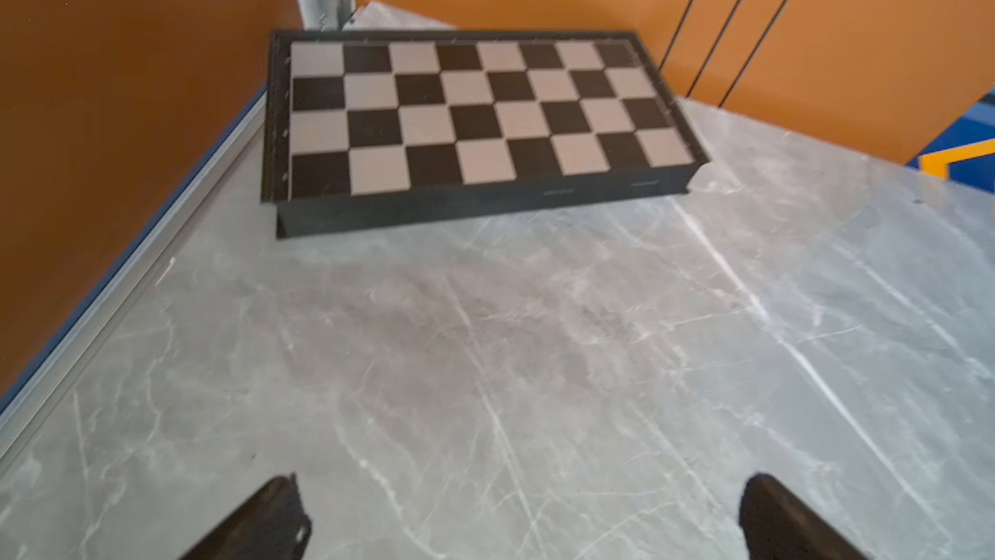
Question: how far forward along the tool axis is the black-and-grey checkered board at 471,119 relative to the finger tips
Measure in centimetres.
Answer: 27.3

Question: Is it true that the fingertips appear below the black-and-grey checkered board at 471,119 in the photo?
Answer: yes

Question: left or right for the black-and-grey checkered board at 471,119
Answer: left

